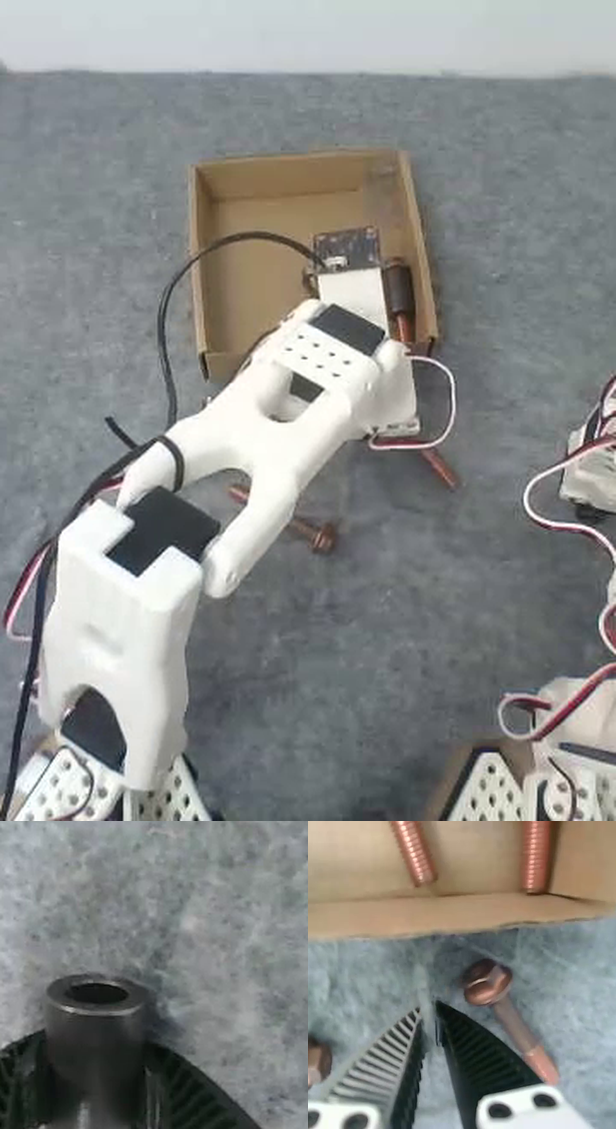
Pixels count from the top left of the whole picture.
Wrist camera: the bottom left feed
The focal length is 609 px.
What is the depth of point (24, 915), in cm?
11.8
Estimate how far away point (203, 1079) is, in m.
0.110
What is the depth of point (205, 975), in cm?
12.0
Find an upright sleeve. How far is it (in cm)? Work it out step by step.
Location: (94, 1101)
Edges: (55, 1075), (145, 1075)
Size in pixels = 145 − 55 = 90 px
True size ≈ 1.7 cm
Depth = focal length × true size ÷ size in pixels = 609 × 1.7 ÷ 90 = 11.5 cm
